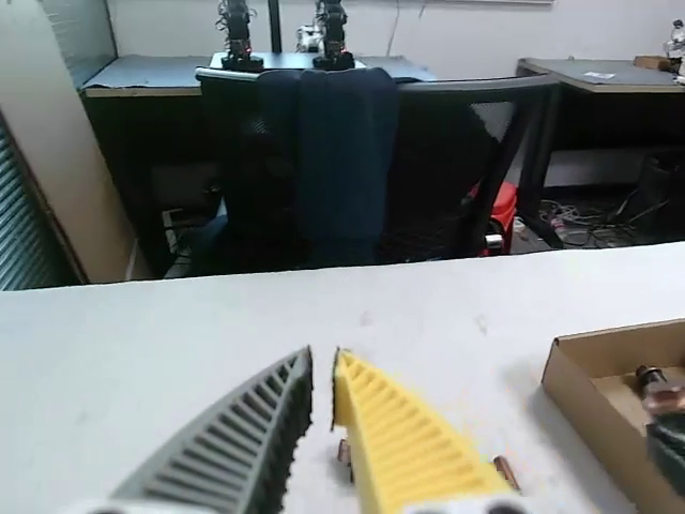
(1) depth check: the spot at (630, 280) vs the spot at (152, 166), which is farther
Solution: the spot at (152, 166)
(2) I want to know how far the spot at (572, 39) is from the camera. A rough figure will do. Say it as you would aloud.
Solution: two hundred eighty-one centimetres
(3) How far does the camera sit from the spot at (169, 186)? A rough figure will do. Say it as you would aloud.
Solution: two hundred two centimetres
